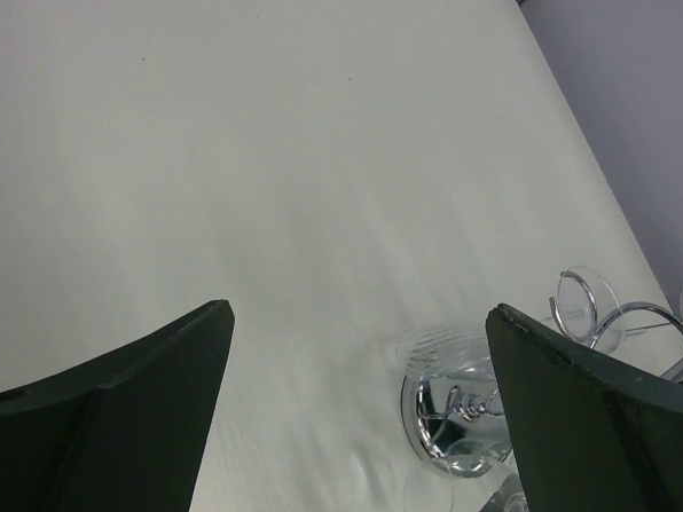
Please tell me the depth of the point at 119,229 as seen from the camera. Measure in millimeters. 409 mm.
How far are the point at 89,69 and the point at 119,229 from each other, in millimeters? 171 mm.
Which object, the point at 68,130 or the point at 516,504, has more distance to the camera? The point at 516,504.
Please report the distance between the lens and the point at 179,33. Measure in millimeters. 499 mm.
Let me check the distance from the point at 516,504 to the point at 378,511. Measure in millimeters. 173 mm.
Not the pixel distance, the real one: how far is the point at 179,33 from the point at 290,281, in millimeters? 304 mm.
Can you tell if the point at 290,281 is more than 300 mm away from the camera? Yes.
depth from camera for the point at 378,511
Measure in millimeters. 423 mm.
